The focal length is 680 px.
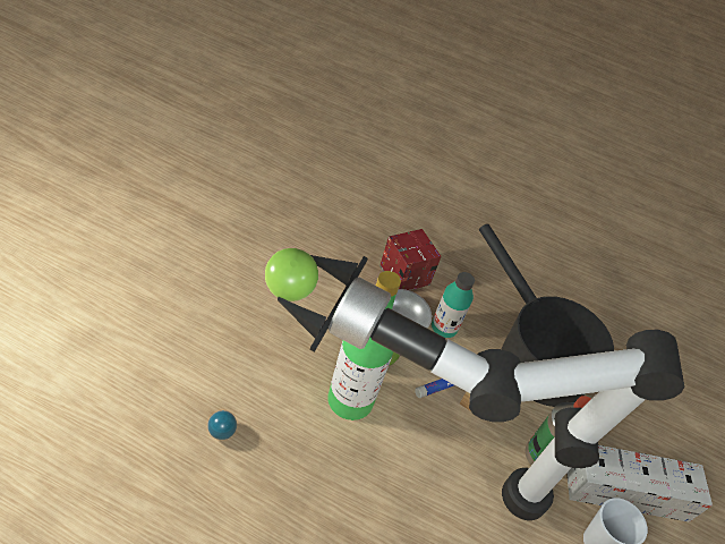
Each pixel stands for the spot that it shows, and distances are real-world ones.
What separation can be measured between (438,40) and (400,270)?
0.96 metres

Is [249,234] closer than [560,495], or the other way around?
[560,495]

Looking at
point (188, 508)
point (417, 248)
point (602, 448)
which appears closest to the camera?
point (188, 508)

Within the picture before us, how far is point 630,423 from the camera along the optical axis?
46.14 inches

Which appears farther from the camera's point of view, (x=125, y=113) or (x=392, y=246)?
(x=125, y=113)

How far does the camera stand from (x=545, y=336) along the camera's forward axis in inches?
49.70

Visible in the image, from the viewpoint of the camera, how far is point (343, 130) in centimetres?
156.9

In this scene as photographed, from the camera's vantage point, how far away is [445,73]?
1.81 meters

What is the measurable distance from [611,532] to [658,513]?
0.10 m

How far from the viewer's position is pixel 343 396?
3.398 ft

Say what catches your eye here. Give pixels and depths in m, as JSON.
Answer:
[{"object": "box", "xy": [411, 258], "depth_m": 1.220}, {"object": "bottle", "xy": [361, 367], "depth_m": 0.969}, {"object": "cup", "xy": [616, 524], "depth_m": 1.009}]

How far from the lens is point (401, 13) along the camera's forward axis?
199.0 cm

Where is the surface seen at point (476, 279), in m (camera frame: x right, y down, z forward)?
(0.223, 0.014, 1.332)

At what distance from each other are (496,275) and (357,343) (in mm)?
668

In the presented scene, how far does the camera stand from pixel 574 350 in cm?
125.2

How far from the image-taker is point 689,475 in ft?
3.43

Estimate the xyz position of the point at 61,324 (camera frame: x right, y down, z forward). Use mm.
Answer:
(-485, 85, 1098)

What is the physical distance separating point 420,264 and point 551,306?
0.24 meters
